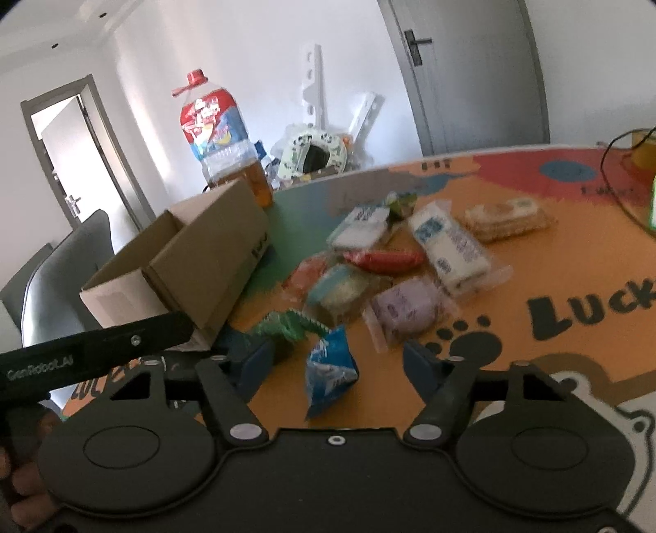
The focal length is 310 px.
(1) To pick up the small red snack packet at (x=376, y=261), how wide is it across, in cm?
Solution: 2.1 cm
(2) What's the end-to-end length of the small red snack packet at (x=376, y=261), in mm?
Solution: 65 mm
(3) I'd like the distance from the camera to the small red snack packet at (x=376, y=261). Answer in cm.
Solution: 25.8 cm
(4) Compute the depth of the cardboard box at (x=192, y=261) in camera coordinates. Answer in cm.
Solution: 25.1 cm
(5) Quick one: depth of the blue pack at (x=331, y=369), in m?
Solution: 0.134 m
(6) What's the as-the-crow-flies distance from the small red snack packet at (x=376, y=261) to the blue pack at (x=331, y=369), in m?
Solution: 0.139 m
